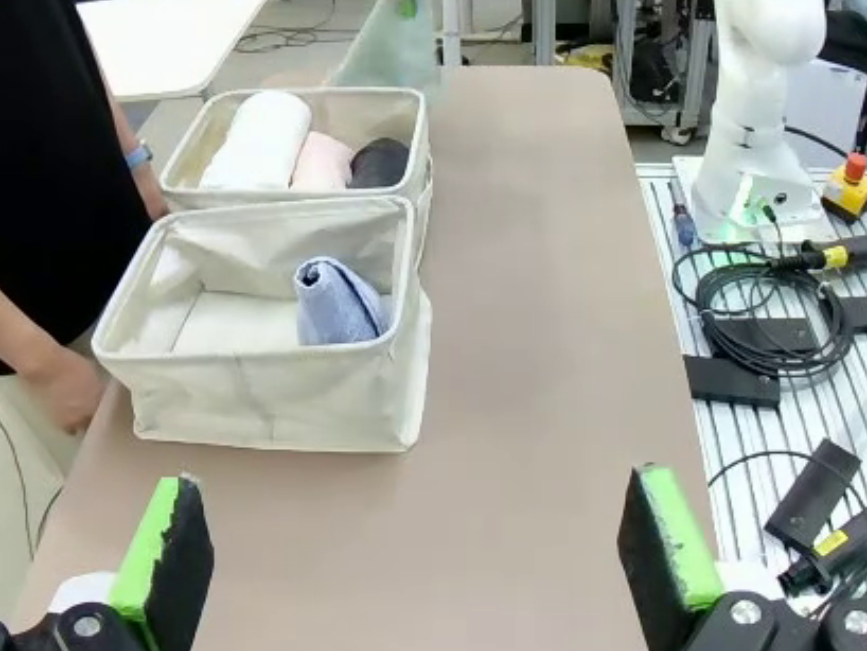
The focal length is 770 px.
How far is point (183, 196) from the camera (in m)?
0.800
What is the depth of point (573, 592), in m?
0.567
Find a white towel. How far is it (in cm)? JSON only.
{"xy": [255, 160], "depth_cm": 83.5}
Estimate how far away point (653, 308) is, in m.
0.800
